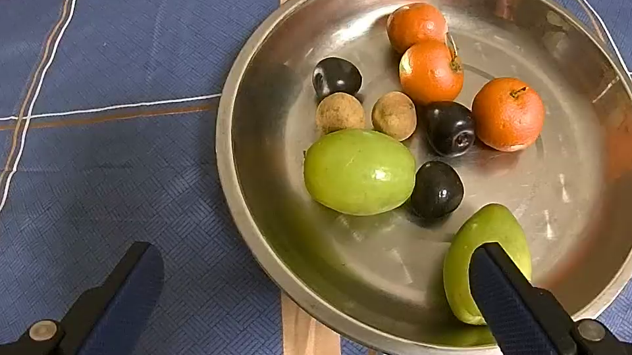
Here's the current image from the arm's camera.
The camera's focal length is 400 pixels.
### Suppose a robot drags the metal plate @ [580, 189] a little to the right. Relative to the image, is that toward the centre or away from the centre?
away from the centre

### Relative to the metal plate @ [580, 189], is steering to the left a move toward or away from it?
away from

